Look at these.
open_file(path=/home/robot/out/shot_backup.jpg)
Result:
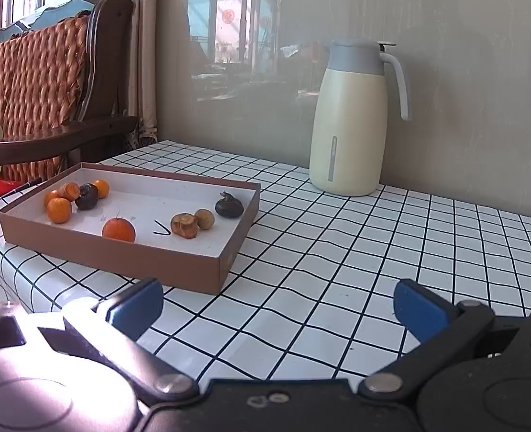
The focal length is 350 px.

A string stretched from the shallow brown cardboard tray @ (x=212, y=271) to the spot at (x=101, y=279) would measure 13.5 cm.
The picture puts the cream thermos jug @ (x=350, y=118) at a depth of 56.6 cm.
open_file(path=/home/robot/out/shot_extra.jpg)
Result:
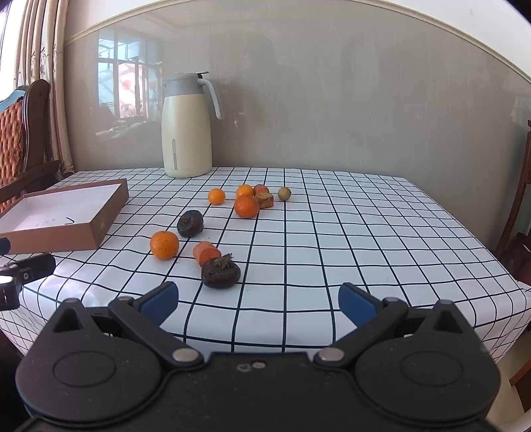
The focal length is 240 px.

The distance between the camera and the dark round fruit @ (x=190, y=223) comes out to 35.5 cm.
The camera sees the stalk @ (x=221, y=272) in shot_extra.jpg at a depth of 26.4 cm.
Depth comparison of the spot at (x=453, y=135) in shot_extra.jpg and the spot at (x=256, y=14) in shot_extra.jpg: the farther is the spot at (x=453, y=135) in shot_extra.jpg.
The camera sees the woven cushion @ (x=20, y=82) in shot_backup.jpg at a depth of 91.5 cm.
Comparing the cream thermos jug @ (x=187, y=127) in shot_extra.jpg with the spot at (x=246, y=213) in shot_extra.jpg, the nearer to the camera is the spot at (x=246, y=213) in shot_extra.jpg.
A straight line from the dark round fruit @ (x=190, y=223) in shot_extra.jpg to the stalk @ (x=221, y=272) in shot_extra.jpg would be 12.1 cm long.
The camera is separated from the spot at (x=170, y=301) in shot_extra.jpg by 11.7 cm.
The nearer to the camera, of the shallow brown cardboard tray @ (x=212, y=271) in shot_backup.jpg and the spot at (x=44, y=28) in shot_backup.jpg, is the shallow brown cardboard tray @ (x=212, y=271) in shot_backup.jpg.
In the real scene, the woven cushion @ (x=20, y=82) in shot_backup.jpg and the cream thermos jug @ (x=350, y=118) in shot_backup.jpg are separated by 105.1 cm, point to point.
